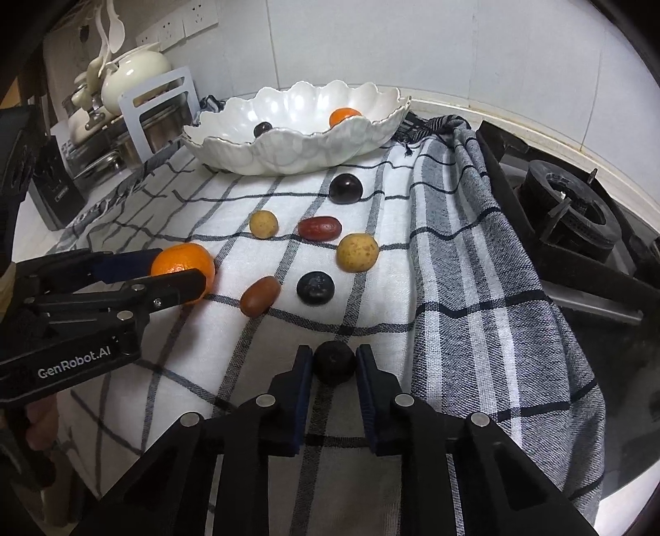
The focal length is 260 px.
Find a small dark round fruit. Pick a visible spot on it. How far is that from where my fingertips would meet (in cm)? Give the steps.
Where the fingertips would meet: pixel (335, 353), depth ≈ 12.9 cm
Small dark round fruit: pixel (314, 289), depth ≈ 15.0 cm
Ahead = object depth - fingertip depth = 15.0 - 12.9 = 2.1 cm
Right of the fingertips ≈ -1.2 cm
Down from the fingertips ≈ -3.3 cm
Total distance = √(ahead² + right² + down²) = √(2.1² + (-1.2)² + (-3.3)²) = 4.1 cm
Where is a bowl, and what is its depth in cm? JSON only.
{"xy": [301, 142], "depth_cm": 18.2}
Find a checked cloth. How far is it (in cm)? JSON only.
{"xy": [452, 309], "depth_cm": 13.5}
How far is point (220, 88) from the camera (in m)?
0.376
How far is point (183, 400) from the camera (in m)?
0.120
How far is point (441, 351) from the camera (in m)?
0.116
